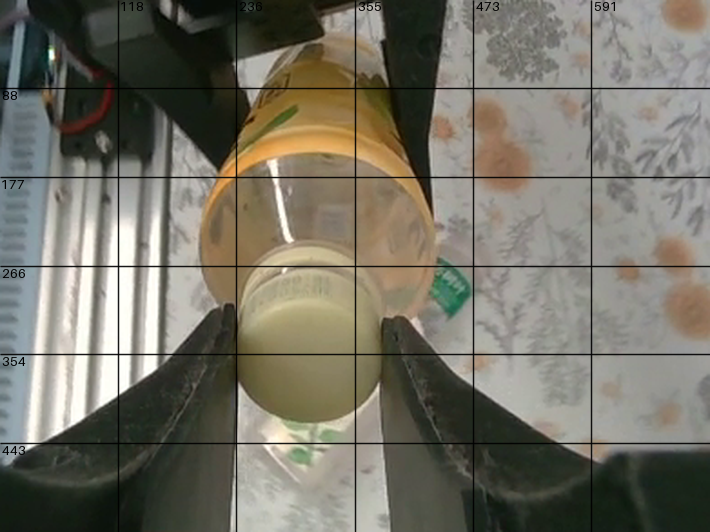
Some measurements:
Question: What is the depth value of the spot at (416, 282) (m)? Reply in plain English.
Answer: In camera coordinates, the spot at (416, 282) has a depth of 0.19 m.

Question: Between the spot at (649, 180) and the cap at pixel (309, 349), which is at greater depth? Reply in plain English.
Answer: In this photo, of the spot at (649, 180) and the cap at pixel (309, 349), the more distant one is the spot at (649, 180).

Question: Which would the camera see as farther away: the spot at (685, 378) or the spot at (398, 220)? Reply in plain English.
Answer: Between the spot at (685, 378) and the spot at (398, 220), the greater distance from the camera belongs to the spot at (685, 378).

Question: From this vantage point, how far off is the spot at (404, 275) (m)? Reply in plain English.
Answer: The estimated depth of the spot at (404, 275) from the camera is 0.19 m.

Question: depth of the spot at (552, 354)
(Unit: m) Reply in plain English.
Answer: The spot at (552, 354) lies at roughly 0.51 m from the camera.

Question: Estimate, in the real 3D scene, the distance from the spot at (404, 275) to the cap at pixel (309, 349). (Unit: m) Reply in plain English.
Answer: As the crow flies, the spot at (404, 275) to the cap at pixel (309, 349) is 0.07 m.

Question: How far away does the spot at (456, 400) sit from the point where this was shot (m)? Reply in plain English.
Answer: The spot at (456, 400) has a depth from the camera of 0.10 m.

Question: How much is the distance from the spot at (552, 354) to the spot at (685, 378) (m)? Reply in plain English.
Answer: The direct distance between the spot at (552, 354) and the spot at (685, 378) works out to 0.09 m.

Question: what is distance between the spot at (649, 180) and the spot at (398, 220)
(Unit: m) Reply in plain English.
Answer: A string stretched from the spot at (649, 180) to the spot at (398, 220) would measure 0.44 m.

